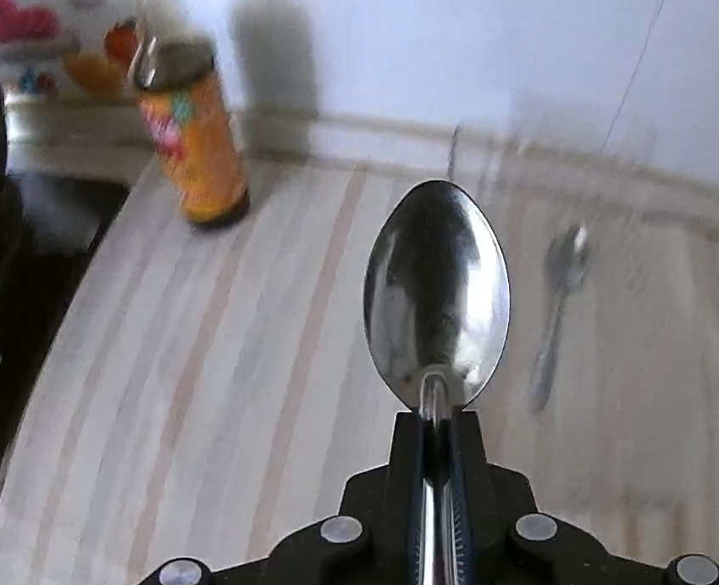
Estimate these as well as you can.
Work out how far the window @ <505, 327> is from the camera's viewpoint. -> Can't see any window
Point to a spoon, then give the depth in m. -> <560, 301>, 0.40 m
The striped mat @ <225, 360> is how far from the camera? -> 0.39 m
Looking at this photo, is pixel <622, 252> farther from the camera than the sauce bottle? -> Yep
